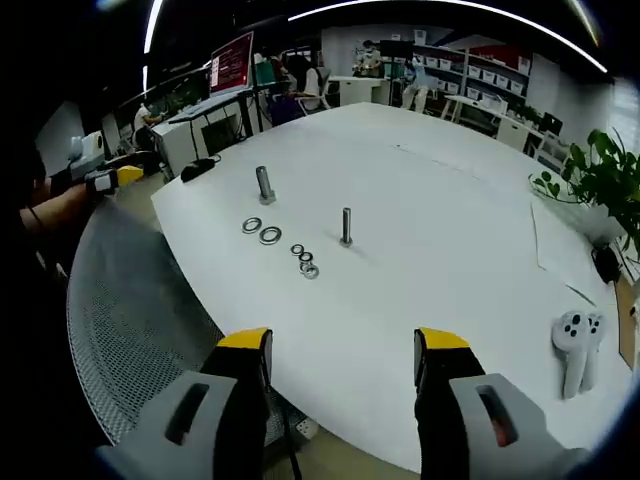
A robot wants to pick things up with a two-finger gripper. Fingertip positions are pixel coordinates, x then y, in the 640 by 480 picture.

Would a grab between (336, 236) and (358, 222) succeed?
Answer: Yes

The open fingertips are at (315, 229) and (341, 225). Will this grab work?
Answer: No

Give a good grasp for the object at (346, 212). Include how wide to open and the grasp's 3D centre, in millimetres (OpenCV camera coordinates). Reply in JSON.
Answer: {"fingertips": [[333, 230], [359, 225]], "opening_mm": 34, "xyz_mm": [18, -14, 272]}

